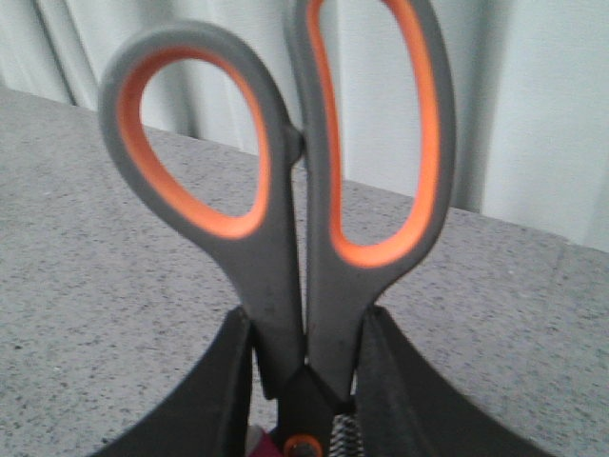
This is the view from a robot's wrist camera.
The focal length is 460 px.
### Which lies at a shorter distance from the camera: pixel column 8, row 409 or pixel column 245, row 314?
pixel column 245, row 314

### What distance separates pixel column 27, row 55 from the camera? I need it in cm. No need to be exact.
55

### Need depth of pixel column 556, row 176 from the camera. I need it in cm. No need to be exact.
31

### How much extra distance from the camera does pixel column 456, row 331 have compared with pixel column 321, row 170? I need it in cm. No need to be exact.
17

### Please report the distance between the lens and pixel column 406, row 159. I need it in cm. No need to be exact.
37

